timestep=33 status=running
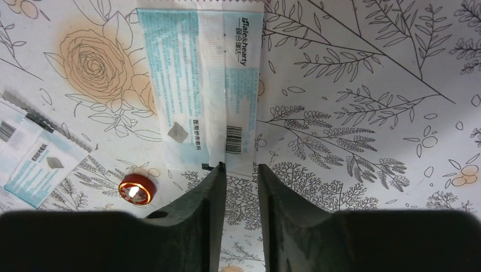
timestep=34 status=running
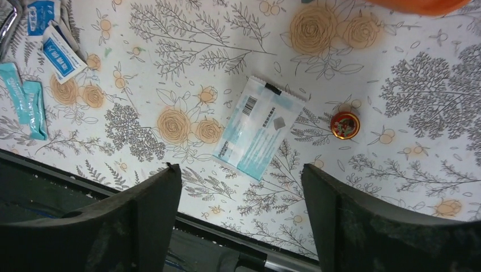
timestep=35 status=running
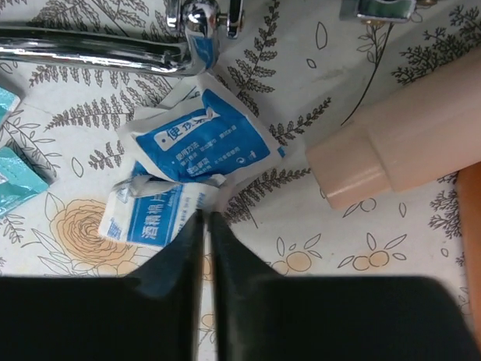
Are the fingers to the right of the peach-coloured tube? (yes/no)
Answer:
no
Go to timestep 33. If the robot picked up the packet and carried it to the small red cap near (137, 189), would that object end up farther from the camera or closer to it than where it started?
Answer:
farther
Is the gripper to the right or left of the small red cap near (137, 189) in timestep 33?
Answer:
right
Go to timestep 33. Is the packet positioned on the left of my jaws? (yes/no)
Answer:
yes
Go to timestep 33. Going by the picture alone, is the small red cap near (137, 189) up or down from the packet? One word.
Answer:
down
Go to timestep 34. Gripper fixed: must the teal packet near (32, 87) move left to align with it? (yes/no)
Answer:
no
